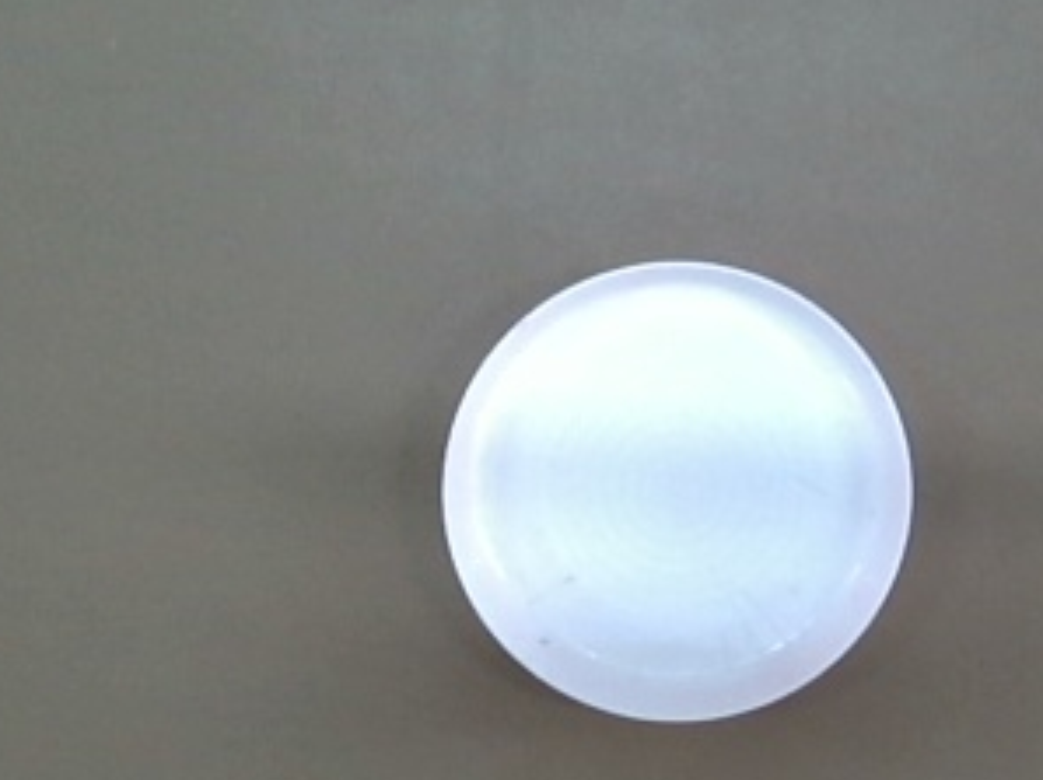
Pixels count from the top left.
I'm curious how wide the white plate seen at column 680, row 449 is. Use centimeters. 18.4 centimeters
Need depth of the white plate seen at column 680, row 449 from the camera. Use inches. 21.5 inches
